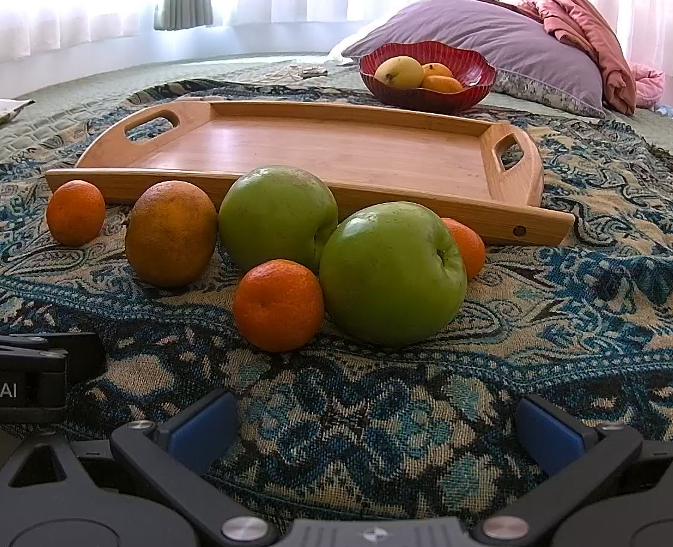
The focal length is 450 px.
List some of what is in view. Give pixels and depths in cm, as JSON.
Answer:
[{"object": "mandarin", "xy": [278, 304], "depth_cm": 16.2}, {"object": "red bowl", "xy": [425, 73], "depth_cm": 65.3}, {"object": "wooden tray", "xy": [323, 151], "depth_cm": 37.5}, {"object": "green apple", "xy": [278, 226], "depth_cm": 19.6}, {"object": "small orange", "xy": [76, 211], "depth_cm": 23.4}]

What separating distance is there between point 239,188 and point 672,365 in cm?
21.4

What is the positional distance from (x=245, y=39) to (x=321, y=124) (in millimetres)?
1622

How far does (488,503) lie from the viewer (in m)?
0.12

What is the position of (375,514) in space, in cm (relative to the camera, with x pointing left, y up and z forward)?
(-1.0, -7.1, 11.9)

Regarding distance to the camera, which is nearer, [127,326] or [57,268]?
[127,326]

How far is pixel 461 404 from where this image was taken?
0.483 feet

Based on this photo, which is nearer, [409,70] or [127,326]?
[127,326]

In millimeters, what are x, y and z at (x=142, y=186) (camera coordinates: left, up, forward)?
(134, 60, 283)

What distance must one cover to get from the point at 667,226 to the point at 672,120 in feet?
3.58

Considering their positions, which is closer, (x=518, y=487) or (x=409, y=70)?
(x=518, y=487)

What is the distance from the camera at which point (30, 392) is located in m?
0.10

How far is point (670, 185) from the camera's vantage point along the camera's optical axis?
39.9cm

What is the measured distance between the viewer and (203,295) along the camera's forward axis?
7.80 inches

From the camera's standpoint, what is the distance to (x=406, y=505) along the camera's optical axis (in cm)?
12.1

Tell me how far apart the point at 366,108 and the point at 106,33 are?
1.44m

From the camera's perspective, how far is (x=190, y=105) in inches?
18.39

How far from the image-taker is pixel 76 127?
1.670 ft
